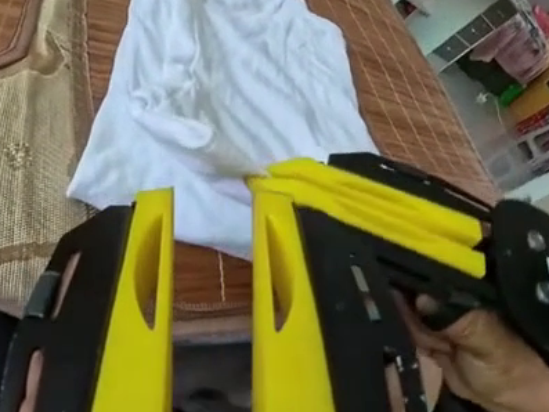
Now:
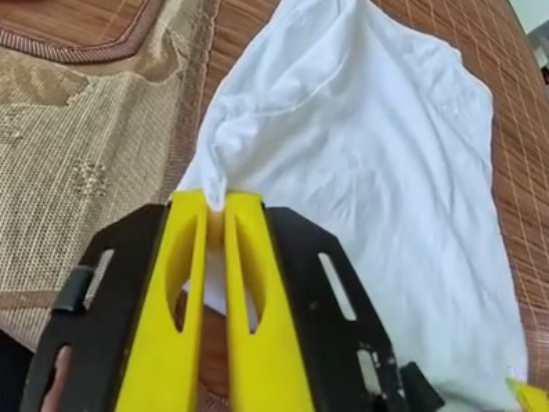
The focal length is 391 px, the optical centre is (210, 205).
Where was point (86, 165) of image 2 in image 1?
[12, 145]
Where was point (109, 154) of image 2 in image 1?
[28, 133]
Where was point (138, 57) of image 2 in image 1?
[30, 57]
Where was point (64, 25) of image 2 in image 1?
out of view
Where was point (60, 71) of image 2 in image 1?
out of view
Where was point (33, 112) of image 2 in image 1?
out of view
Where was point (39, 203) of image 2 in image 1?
out of view
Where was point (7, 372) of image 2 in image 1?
out of view
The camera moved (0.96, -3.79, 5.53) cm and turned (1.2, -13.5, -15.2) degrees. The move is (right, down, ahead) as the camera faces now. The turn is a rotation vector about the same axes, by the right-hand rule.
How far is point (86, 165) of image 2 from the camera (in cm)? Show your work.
Match in image 1: (12, 145)
Lens distortion: too large to triangulate
Depth by eye ≈ 20.4 cm
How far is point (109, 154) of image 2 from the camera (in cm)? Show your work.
Match in image 1: (28, 133)
Lens distortion: too large to triangulate
Depth by eye ≈ 21.5 cm
